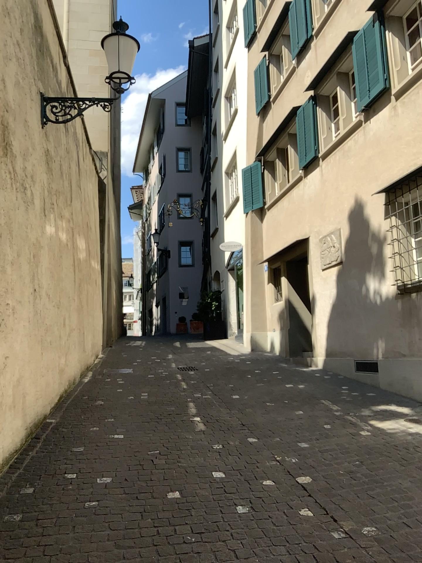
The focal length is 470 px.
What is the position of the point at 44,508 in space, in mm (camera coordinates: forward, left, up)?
(3100, 1105, -1501)

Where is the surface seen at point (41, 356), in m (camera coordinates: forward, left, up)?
(4.70, 1.70, -0.76)

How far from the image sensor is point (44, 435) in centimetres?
448

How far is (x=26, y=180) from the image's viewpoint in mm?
4520

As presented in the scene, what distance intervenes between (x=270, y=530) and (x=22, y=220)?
3.34m

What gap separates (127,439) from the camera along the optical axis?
176 inches

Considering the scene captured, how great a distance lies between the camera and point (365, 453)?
4.16m

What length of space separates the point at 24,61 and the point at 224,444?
4274mm

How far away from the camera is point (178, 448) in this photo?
4277 mm

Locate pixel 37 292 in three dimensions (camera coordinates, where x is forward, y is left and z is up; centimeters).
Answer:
(470, 174, -13)

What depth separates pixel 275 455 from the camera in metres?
4.14

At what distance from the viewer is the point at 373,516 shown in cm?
305

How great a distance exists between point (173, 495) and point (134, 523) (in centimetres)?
46

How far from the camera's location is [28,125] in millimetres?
4688

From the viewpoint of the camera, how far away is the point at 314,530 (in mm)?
2893
